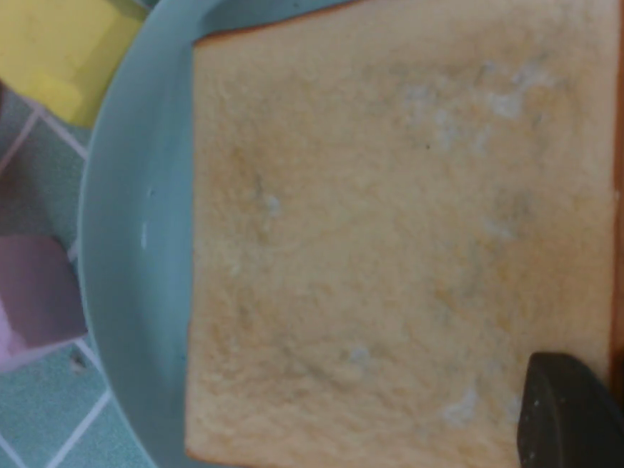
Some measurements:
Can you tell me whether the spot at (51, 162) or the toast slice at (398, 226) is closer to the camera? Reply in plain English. Of the spot at (51, 162) and the toast slice at (398, 226), the camera is closer to the toast slice at (398, 226).
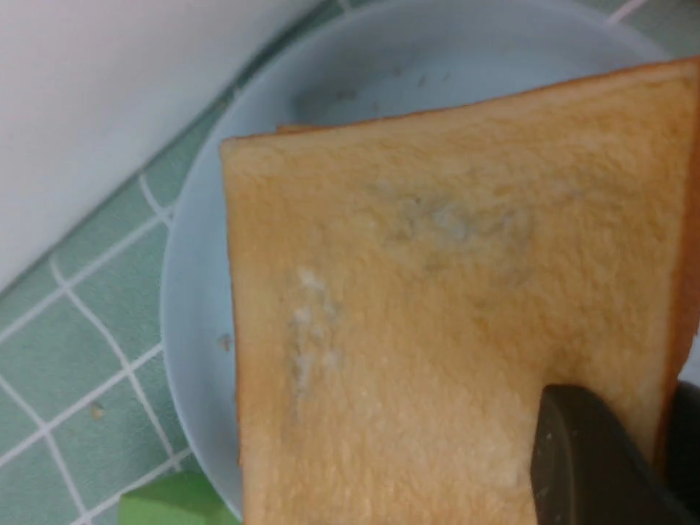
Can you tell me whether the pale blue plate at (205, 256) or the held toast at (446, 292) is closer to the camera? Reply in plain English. Of the pale blue plate at (205, 256) and the held toast at (446, 292), the camera is closer to the held toast.
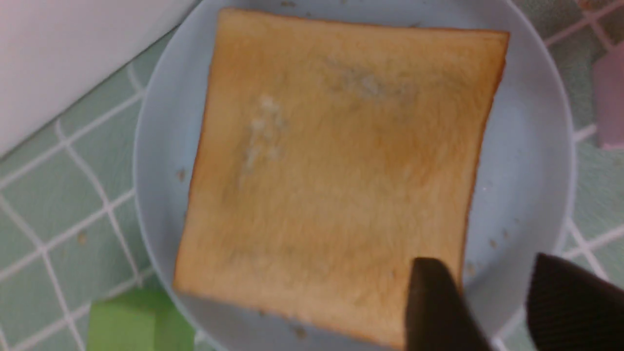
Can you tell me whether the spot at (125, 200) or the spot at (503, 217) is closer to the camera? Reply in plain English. Of the spot at (125, 200) and the spot at (503, 217), the camera is closer to the spot at (503, 217).
